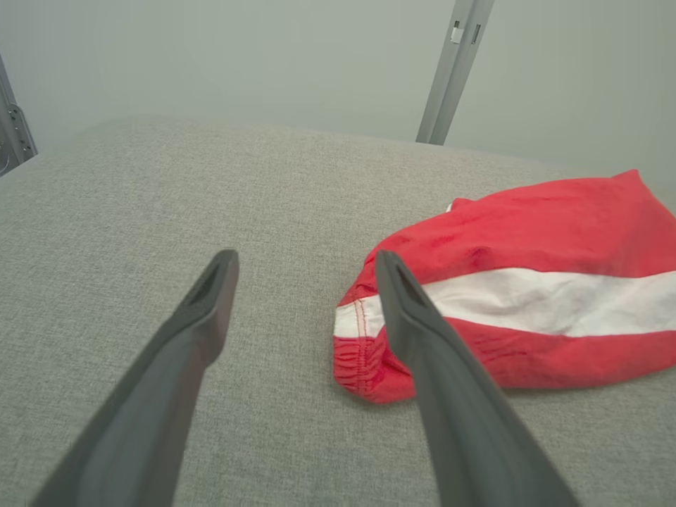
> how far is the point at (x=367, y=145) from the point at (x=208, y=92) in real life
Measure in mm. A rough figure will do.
477 millimetres
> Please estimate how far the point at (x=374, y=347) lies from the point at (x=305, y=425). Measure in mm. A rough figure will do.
~53 millimetres
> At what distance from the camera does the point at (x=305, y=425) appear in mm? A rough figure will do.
Approximately 175 millimetres.
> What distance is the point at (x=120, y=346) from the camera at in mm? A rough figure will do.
The depth is 181 millimetres.
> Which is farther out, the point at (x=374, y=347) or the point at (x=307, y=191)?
The point at (x=307, y=191) is deeper.
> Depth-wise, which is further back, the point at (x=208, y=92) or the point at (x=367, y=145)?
It would be the point at (x=208, y=92).
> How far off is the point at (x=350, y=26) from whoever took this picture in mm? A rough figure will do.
Maybe 651 millimetres.
